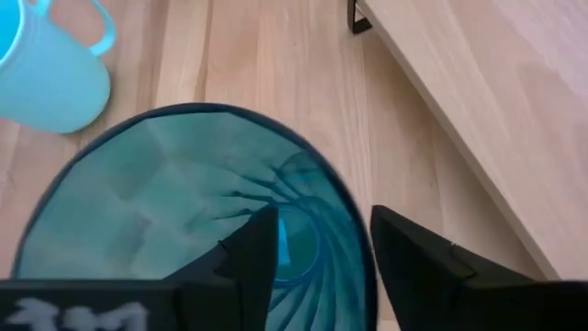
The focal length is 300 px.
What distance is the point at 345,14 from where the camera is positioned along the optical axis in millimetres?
264

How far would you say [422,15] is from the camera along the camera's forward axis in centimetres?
20.2

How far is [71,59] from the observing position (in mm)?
228

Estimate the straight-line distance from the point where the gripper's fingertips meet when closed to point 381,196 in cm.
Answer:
12.4

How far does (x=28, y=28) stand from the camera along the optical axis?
19.6 centimetres

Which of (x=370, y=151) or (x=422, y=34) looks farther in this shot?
(x=370, y=151)

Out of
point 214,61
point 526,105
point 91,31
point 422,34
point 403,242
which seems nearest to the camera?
point 403,242

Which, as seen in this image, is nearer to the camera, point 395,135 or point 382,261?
point 382,261

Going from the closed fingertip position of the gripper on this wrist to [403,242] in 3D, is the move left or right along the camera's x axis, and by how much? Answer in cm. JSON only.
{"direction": "right", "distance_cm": 1.8}

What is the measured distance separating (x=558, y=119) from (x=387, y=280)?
0.535ft

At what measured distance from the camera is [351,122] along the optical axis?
0.239 m

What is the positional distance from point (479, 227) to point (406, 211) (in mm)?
49

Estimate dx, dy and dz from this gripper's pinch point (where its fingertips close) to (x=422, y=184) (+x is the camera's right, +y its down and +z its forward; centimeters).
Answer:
(8.3, -0.6, 10.9)

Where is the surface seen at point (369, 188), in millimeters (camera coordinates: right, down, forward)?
(56, 16, 224)

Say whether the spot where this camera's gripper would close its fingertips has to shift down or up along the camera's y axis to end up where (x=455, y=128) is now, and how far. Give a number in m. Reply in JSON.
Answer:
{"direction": "up", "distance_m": 0.042}

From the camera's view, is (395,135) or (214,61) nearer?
(395,135)

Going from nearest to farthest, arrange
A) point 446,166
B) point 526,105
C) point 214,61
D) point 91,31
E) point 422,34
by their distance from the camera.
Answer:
1. point 526,105
2. point 422,34
3. point 446,166
4. point 214,61
5. point 91,31

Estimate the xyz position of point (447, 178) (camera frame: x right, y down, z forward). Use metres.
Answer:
(0.112, 0.008, 0.217)

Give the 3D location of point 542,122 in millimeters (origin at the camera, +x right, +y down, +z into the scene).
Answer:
(146, -26, 173)

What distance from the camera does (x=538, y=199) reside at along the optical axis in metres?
0.164

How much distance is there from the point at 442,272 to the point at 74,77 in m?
0.283

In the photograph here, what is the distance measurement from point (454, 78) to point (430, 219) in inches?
3.81

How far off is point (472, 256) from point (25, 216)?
1.124 ft

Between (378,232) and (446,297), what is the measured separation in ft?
0.119

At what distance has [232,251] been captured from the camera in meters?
0.069

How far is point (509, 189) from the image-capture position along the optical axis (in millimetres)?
168

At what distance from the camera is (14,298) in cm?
3.5
